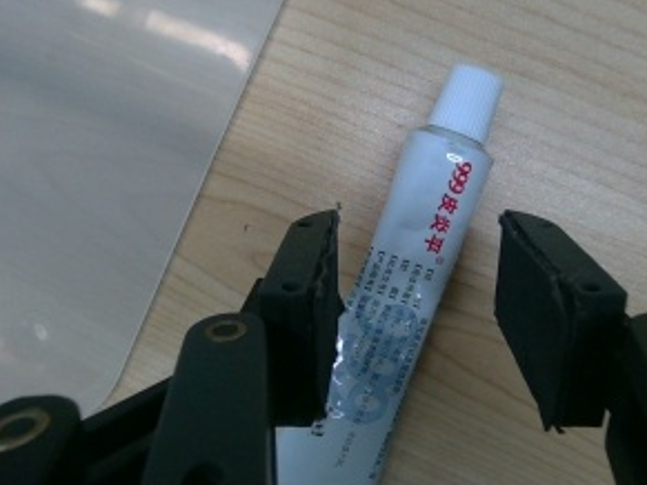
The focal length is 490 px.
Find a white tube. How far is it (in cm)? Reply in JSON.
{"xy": [332, 452], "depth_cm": 11.2}
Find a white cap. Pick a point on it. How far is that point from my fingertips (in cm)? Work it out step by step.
Where the fingertips would meet: pixel (417, 245), depth: about 11.2 cm
White cap: pixel (468, 101), depth: about 11.3 cm
Ahead = object depth - fingertip depth = 11.3 - 11.2 = 0.1 cm
Right of the fingertips: about 1.2 cm
Down from the fingertips: about -3.4 cm
Distance = sqrt(ahead^2 + right^2 + down^2) = sqrt(0.1^2 + 1.2^2 + (-3.4)^2) = 3.6 cm
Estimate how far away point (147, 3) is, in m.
0.134
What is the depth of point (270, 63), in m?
0.133
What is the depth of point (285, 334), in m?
0.071
